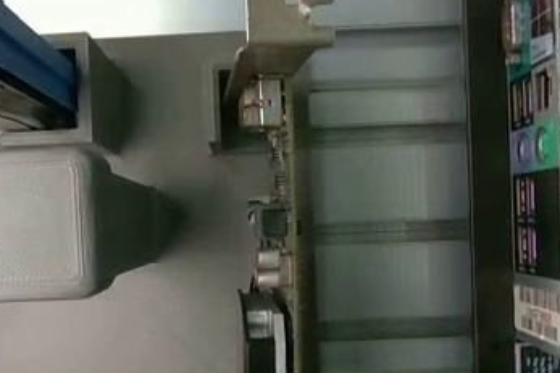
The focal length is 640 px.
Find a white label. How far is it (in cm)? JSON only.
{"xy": [536, 305], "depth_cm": 22.4}
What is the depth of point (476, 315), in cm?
24.6
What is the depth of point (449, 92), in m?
0.26
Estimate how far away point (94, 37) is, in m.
0.27
